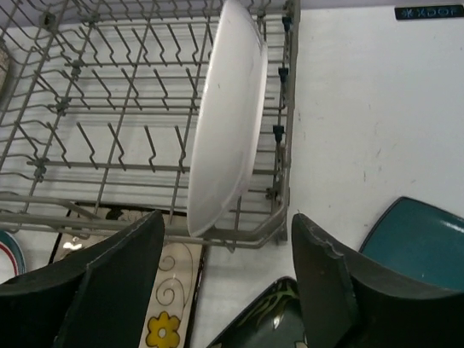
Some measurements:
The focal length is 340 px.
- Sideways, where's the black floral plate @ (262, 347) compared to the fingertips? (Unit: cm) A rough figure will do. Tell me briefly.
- 3 cm right to line up with the black floral plate @ (262, 347).
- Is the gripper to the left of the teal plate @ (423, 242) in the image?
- Yes.
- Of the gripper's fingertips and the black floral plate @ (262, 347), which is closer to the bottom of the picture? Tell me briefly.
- The black floral plate @ (262, 347) is closer to the bottom edge than the gripper's fingertips.
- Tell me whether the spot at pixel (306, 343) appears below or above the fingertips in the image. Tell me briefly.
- The spot at pixel (306, 343) appears below the fingertips in the image.
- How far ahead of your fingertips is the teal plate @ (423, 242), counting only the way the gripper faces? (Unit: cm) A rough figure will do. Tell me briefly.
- Estimated 12 cm.
